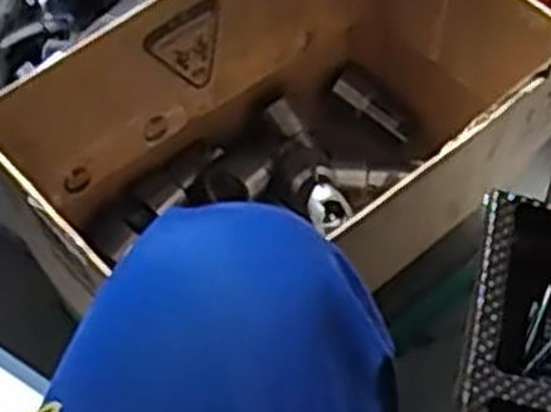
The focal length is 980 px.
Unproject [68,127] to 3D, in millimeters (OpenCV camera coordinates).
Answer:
(-156, -59, 740)

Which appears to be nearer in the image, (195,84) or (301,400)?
(301,400)

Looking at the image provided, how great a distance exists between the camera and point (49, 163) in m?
0.743

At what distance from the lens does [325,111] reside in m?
0.945

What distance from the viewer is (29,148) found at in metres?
0.719

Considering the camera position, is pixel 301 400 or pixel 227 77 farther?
pixel 227 77

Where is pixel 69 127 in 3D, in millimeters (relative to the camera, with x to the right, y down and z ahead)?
(-155, -59, 741)

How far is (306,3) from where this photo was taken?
0.823 metres

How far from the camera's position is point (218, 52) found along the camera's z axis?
0.798m

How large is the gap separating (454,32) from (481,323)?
0.396 metres

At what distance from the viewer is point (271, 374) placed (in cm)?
39.7

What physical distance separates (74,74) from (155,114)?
9.7 cm

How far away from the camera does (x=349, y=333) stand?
1.385ft

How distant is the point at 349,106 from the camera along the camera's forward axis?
949 millimetres

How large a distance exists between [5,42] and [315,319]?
51.8 centimetres

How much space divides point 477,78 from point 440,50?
0.136ft

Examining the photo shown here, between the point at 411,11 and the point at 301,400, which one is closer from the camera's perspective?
the point at 301,400

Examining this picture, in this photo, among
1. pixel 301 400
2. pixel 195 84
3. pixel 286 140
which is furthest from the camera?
pixel 286 140

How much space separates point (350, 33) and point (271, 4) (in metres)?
0.109

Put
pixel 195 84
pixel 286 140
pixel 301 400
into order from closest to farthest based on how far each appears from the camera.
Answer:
pixel 301 400, pixel 195 84, pixel 286 140

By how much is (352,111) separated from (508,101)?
0.974 ft

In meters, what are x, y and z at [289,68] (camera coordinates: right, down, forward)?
(0.013, -0.122, 0.866)

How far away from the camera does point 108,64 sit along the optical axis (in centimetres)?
73.8
